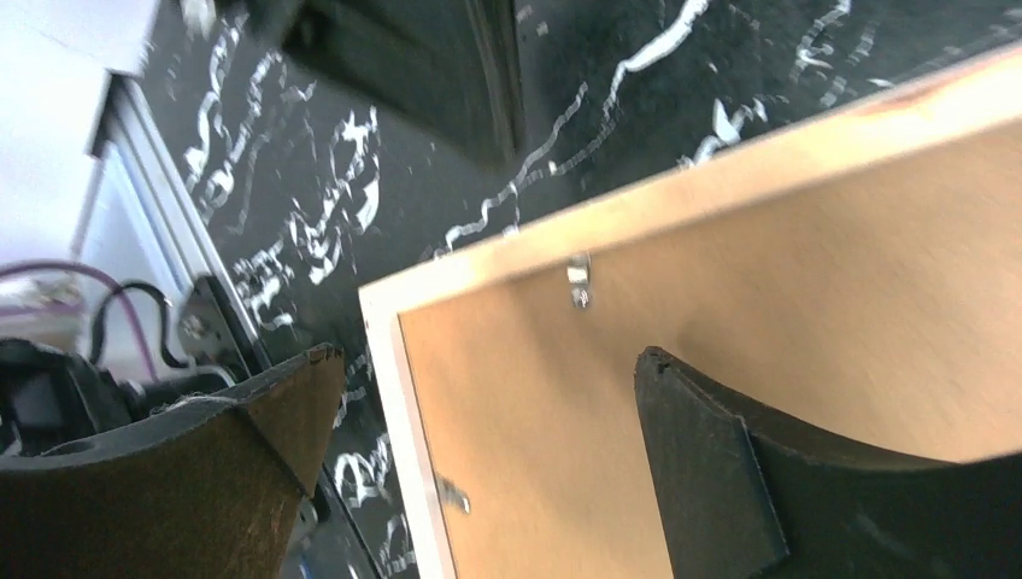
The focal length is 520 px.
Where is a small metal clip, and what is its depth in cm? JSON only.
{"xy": [580, 262], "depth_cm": 18.8}
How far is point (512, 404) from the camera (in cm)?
21.0
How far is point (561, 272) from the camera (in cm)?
19.3
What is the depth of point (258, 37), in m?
0.143
